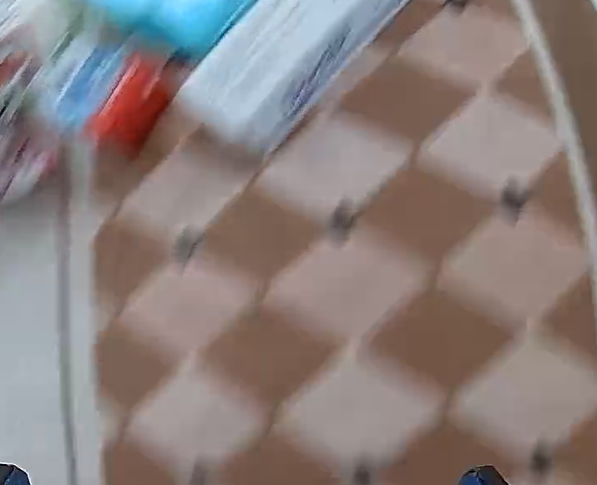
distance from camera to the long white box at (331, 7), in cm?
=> about 26.1 cm
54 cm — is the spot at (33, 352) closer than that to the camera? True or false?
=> true
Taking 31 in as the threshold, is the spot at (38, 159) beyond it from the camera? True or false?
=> false
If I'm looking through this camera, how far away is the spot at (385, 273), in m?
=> about 0.256 m
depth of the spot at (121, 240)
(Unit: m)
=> about 0.301 m
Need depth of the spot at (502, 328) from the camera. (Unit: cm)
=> about 23.5 cm
